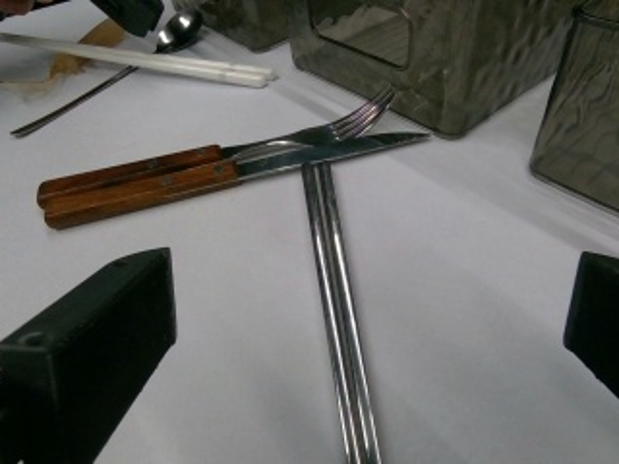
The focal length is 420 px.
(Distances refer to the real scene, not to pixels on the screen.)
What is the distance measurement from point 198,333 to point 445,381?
0.09 meters

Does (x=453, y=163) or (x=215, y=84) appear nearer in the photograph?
(x=453, y=163)

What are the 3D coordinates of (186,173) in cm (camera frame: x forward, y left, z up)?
(22.2, 6.4, 3.1)

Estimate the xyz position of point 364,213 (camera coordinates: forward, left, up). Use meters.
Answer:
(0.200, -0.027, 0.009)

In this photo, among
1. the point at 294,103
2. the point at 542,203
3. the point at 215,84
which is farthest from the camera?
the point at 215,84

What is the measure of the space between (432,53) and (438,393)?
0.533ft

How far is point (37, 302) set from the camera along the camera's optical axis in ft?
0.61

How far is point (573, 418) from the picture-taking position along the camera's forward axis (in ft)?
0.41

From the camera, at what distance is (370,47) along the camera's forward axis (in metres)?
0.24

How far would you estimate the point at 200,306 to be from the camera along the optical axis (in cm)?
17.4

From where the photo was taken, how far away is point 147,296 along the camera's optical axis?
3.19 inches

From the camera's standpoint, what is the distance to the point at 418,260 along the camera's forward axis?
177 millimetres

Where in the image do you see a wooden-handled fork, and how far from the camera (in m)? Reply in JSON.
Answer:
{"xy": [209, 159], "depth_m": 0.230}

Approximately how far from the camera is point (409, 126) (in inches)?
9.58

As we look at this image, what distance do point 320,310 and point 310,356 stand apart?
0.02m

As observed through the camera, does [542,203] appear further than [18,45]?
No

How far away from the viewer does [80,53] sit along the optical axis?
35.1cm

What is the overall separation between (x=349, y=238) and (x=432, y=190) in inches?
2.02
